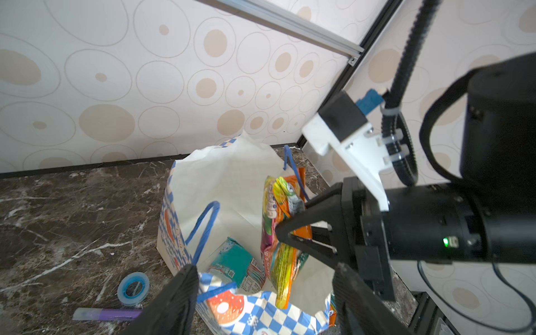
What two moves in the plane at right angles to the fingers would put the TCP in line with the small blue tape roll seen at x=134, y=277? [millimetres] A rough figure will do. left 250 mm / down 249 mm
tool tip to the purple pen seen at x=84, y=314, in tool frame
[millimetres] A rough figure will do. left 298 mm / down 253 mm / forward 109 mm
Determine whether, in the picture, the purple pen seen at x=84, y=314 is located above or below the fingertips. below
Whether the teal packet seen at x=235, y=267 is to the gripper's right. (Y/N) N
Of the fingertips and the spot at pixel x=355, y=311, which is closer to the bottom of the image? the spot at pixel x=355, y=311
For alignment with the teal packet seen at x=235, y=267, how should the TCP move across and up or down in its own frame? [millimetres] left 70 mm / down 300 mm
